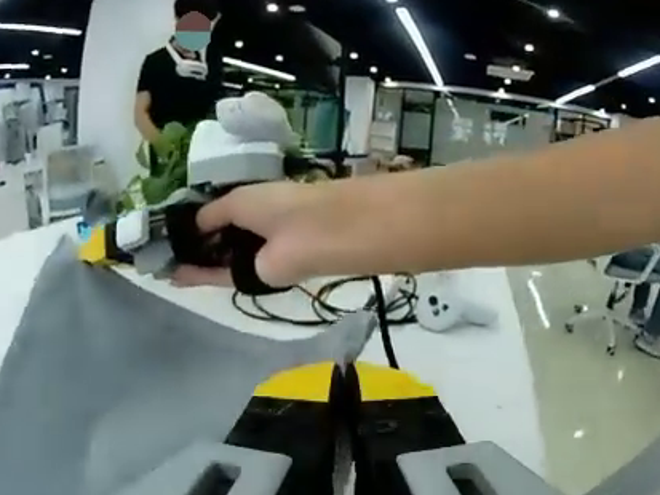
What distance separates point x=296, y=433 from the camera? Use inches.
About 2.9 inches

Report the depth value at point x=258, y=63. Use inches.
About 179.2 inches

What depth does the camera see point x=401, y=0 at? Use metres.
About 3.156 metres

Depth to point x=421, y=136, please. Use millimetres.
About 4860 millimetres

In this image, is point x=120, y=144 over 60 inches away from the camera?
Yes

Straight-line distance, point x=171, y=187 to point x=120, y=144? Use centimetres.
About 274.5 centimetres

